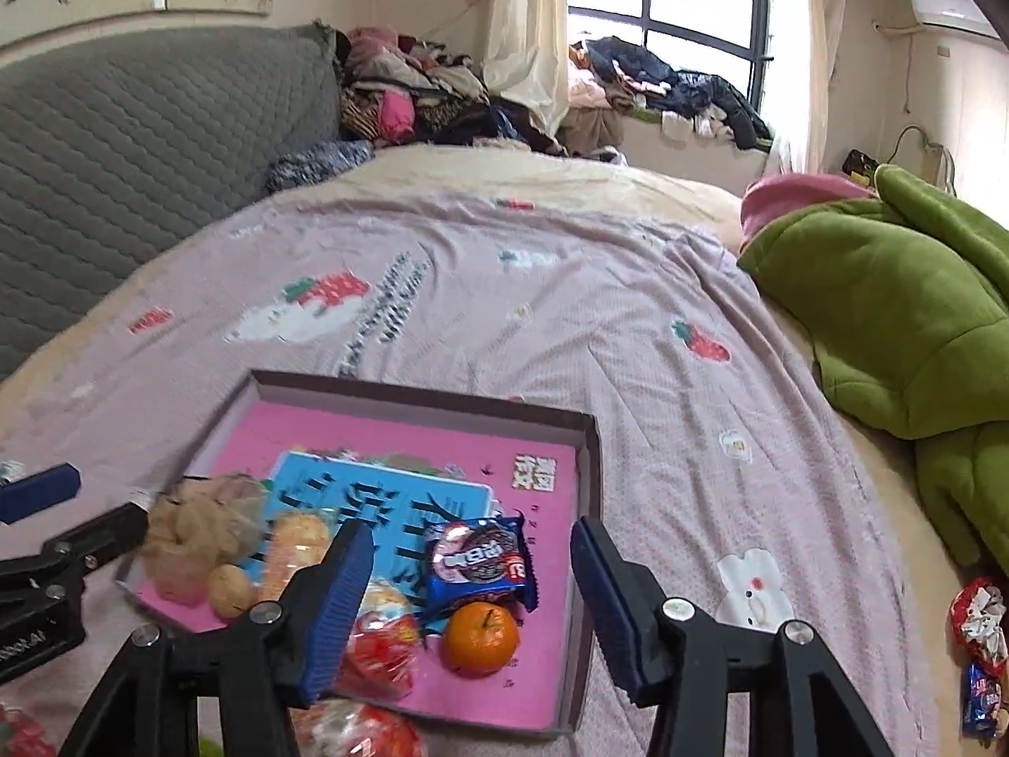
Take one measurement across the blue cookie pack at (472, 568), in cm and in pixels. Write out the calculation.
Actual span ≈ 6.0 cm
Opposite edges: (425, 573), (531, 562)
Apparent span = √((531 - 425)² + (573 - 562)²) = 107 px
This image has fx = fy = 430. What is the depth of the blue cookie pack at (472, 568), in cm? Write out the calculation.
Depth = focal length · actual span / apparent span = 430 · 6.0 / 107 = 24.1 cm
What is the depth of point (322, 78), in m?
1.110
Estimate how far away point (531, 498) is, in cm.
29.5
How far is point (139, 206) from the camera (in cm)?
62.1
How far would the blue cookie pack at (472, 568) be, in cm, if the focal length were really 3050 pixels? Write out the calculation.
Depth = focal length · actual span / apparent span = 3050 · 6.0 / 107 = 171.0 cm
